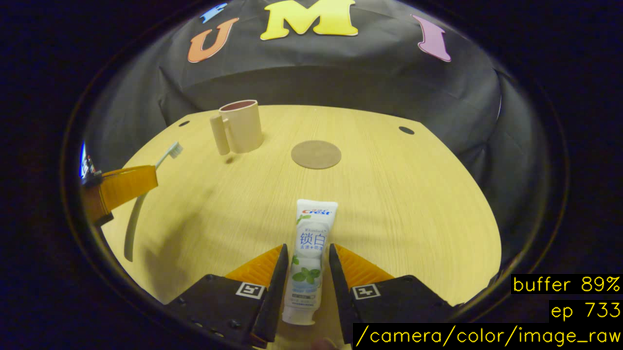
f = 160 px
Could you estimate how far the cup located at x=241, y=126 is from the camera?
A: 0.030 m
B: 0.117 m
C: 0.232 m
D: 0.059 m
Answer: C
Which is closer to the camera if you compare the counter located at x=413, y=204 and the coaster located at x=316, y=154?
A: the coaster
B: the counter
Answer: B
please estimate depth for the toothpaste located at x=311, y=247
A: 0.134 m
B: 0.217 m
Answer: A
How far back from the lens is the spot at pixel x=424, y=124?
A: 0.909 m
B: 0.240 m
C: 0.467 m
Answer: C
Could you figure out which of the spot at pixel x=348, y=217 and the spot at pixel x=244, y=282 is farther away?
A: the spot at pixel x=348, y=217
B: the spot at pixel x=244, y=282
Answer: A
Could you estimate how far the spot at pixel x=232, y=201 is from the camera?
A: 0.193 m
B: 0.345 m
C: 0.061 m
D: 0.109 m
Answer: A
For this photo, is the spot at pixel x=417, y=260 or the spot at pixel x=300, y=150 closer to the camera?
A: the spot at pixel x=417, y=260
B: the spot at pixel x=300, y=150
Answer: A
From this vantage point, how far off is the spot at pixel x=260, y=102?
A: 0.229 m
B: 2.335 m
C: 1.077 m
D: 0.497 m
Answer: D
